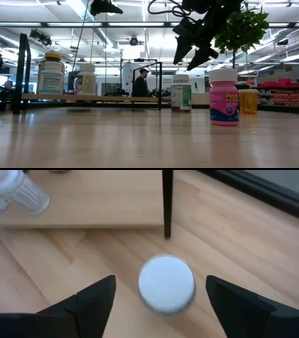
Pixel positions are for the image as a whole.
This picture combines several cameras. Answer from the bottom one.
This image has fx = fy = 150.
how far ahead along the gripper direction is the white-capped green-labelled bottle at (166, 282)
Around 2.3 centimetres.

